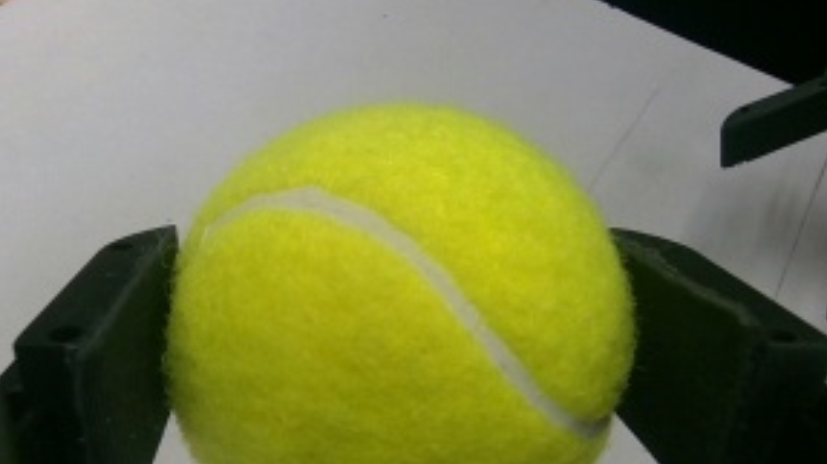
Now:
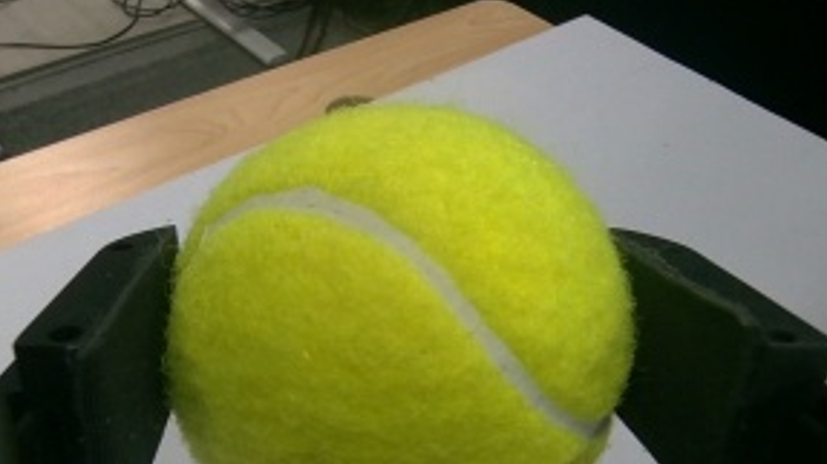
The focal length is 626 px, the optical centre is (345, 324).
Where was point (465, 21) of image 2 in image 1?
out of view
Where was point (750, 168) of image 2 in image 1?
[482, 31]
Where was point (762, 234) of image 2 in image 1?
[494, 113]
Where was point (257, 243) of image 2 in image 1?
moved
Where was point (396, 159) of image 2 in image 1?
moved
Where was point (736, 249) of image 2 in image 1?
hidden
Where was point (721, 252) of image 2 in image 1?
hidden
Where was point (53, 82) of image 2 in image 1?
out of view
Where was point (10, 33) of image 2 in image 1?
out of view
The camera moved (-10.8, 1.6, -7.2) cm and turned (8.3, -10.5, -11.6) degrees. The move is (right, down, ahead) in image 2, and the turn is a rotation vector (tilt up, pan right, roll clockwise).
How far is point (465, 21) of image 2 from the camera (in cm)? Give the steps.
Same point in image 1: out of view, so can't triangulate
Depth by eye ≈ 57.7 cm
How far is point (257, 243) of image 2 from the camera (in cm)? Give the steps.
Same point in image 1: it moved, so can't triangulate
Depth by eye ≈ 8.1 cm
